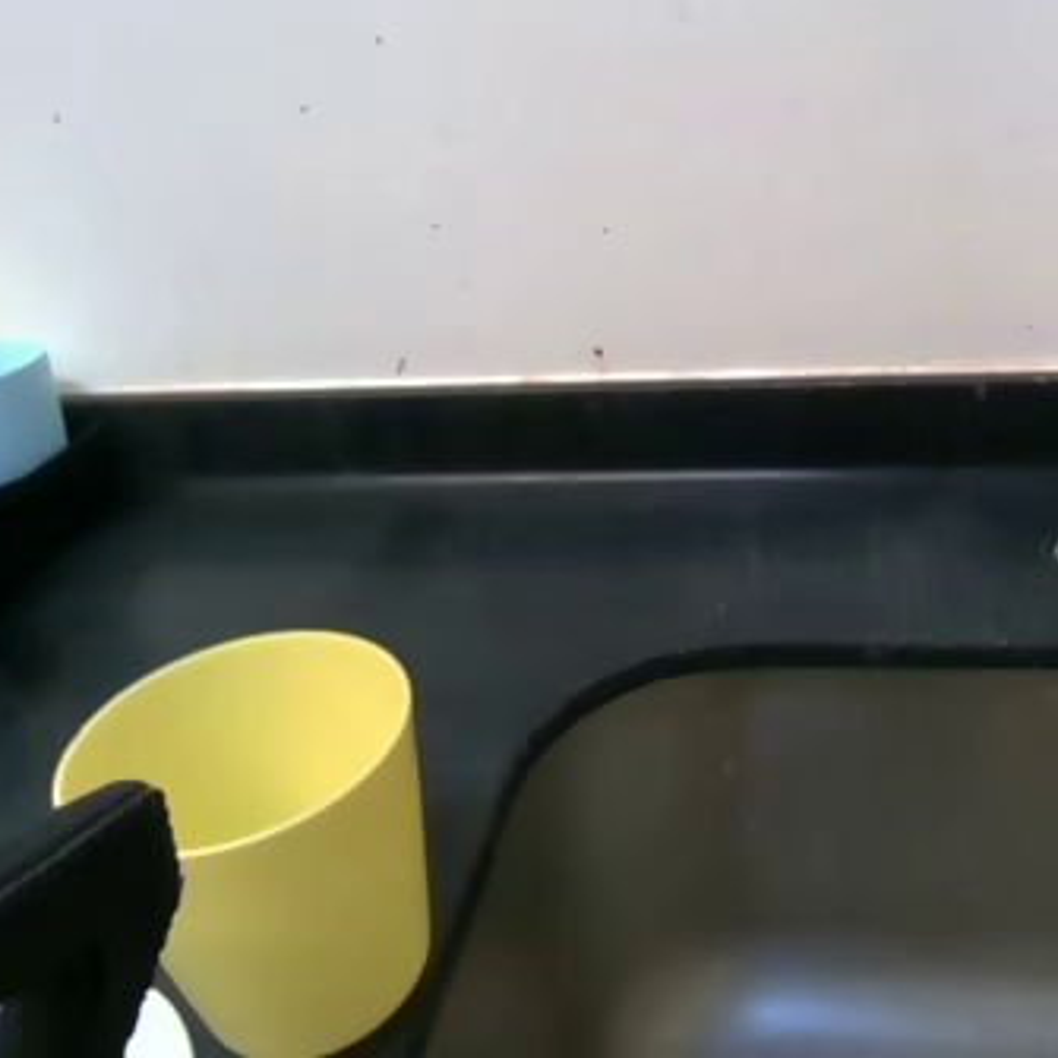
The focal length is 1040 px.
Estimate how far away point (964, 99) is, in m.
0.44
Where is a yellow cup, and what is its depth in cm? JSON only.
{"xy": [260, 727], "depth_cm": 27.1}
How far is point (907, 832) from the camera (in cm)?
41.2
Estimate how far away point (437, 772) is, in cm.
33.8
